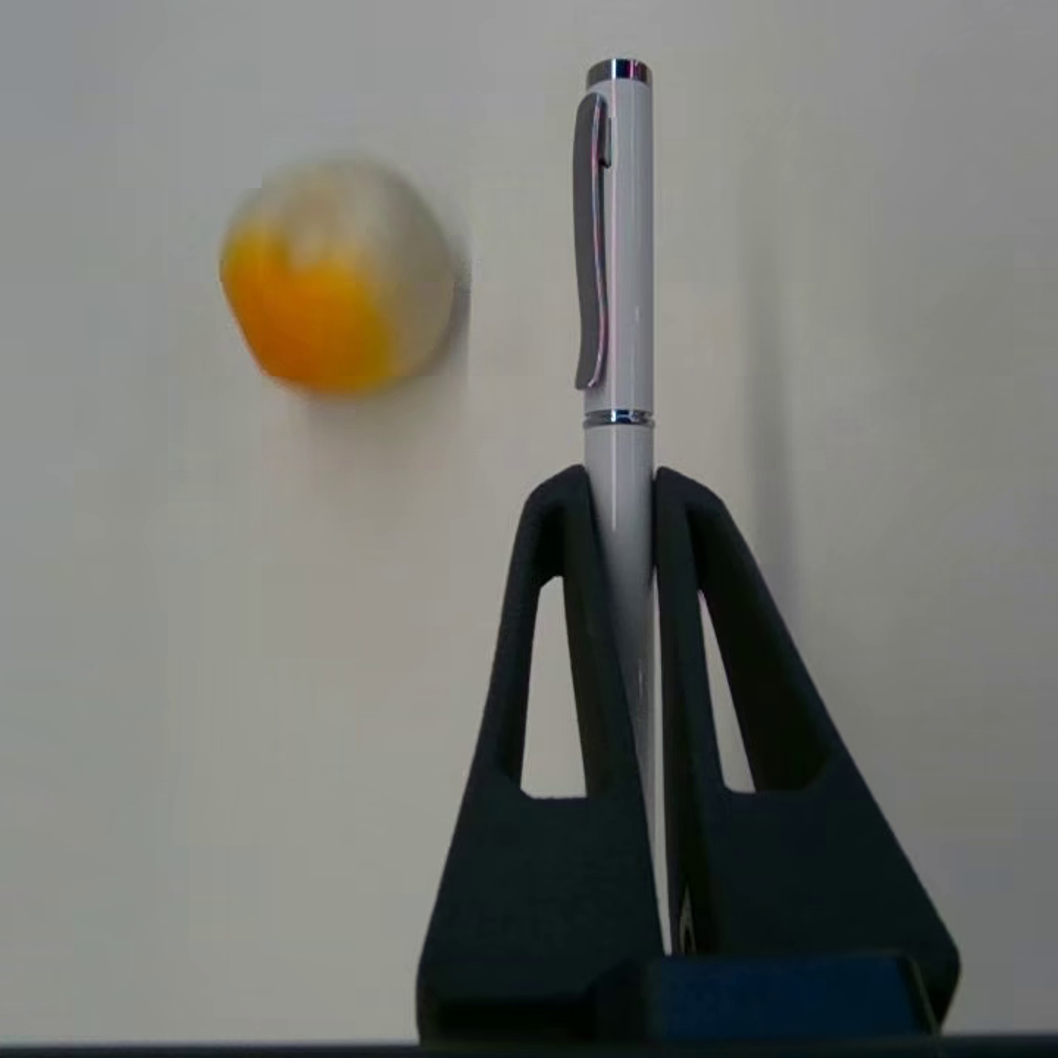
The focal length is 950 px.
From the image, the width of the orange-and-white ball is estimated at 0.059 m.
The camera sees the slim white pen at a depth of 0.124 m.
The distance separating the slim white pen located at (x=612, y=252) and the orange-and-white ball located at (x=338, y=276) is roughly 0.129 m.
